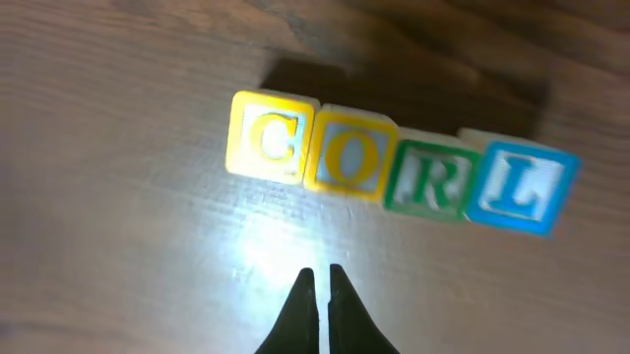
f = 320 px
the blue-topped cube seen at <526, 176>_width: 3.2 cm.
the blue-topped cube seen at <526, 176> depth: 11.0 cm.
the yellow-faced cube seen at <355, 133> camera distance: 11.2 cm.
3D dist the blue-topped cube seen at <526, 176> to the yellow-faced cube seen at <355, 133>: 6.1 cm.
